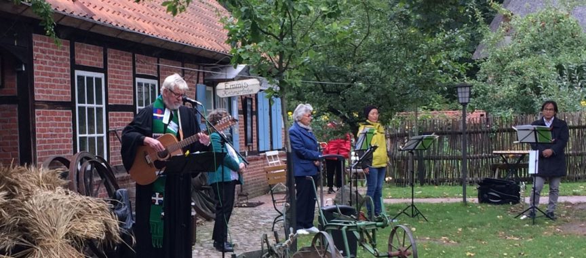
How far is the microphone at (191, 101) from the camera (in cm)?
563.3
